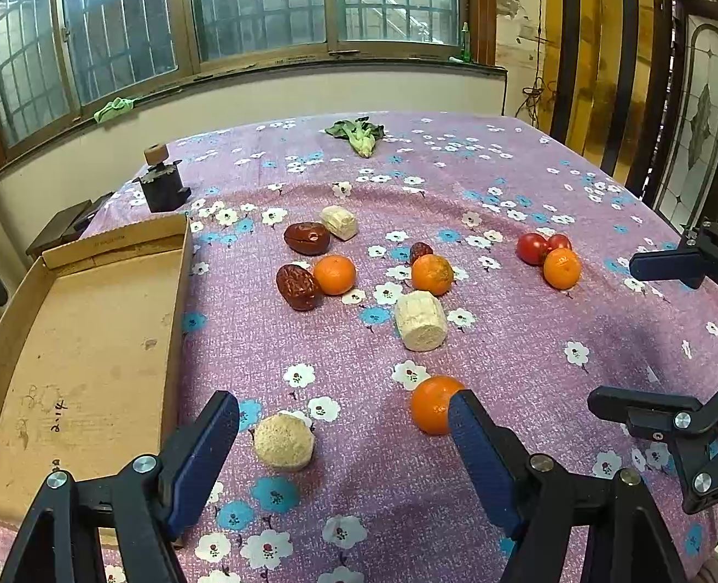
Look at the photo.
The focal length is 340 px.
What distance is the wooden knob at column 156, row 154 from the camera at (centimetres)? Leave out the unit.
36.4

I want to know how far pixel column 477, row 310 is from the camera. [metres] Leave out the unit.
0.252

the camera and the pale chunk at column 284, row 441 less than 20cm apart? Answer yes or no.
yes

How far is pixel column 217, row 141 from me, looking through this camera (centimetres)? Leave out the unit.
63.0

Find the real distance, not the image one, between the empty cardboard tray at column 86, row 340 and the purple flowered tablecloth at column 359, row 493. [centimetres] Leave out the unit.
25.3

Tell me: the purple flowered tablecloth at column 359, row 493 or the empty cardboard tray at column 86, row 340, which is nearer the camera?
purple flowered tablecloth

